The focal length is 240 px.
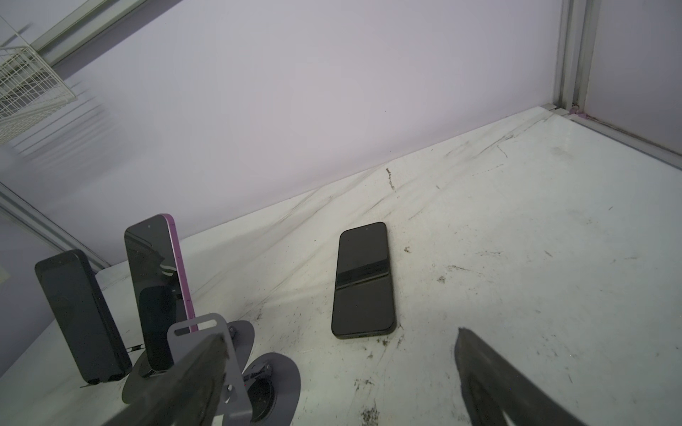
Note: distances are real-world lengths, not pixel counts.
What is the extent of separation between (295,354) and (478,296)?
19.9 centimetres

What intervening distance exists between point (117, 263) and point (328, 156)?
72.1cm

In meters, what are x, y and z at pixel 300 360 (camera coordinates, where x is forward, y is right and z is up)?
(0.256, -0.039, -0.156)

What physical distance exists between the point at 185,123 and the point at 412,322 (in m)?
0.52

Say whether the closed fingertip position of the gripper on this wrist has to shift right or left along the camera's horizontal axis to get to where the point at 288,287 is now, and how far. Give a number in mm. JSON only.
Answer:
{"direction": "left", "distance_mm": 67}

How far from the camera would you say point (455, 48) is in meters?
0.40

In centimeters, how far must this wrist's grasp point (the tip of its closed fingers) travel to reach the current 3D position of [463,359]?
4.8

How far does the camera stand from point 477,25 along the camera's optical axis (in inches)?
15.20

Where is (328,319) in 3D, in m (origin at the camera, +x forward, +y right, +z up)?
(0.280, -0.010, -0.125)

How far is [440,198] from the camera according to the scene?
13.76 inches

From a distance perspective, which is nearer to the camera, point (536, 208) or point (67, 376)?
point (536, 208)

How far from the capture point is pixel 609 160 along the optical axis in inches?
11.16

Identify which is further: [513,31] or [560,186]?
[513,31]

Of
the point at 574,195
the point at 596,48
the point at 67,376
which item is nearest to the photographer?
the point at 574,195

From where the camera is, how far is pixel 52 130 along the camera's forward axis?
49.5cm

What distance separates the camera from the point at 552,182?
0.965ft

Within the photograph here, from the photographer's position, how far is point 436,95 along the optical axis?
17.47 inches

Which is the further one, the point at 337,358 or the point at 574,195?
the point at 574,195

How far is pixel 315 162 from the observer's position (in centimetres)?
52.2

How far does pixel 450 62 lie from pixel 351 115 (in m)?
0.19

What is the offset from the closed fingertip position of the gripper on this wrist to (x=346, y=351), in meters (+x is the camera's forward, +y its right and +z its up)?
(0.150, 0.011, -0.089)

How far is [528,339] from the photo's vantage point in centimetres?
19.4

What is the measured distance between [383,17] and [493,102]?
249 millimetres

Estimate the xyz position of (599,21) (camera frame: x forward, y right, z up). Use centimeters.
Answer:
(35.0, 38.5, 25.2)

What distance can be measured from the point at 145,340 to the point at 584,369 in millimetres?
390

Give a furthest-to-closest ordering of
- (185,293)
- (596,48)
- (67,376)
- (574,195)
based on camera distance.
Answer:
(67,376), (596,48), (574,195), (185,293)

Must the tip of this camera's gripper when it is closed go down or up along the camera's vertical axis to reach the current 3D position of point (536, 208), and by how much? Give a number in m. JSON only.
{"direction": "up", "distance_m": 0.047}
